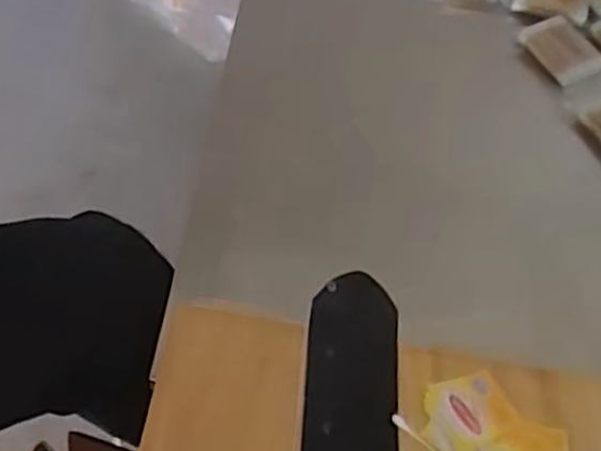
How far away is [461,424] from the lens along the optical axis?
18.46 inches

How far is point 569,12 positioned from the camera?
0.759 meters

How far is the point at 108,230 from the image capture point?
21.18 inches

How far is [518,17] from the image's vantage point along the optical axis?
76.5cm

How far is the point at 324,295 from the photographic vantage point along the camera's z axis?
0.518 metres

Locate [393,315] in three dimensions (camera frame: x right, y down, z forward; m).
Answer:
(0.064, 0.063, 0.517)

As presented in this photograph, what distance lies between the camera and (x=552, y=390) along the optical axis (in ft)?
1.608

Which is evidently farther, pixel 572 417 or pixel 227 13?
pixel 227 13

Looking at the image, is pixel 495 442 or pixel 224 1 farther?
pixel 224 1

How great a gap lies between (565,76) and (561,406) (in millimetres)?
360

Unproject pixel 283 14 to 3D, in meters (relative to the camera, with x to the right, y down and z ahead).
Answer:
(-0.030, -0.344, 1.166)

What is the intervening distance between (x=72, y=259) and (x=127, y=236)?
4.7 cm

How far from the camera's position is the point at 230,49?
1.201 m

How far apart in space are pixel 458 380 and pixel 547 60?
0.385 metres

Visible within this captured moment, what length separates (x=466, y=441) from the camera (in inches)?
18.26

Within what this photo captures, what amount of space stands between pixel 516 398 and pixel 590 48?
0.397 meters

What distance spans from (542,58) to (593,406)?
377 millimetres

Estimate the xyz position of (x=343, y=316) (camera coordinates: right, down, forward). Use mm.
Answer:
(29, 63, 513)

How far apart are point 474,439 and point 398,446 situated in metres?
0.046

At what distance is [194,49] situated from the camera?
1279 millimetres
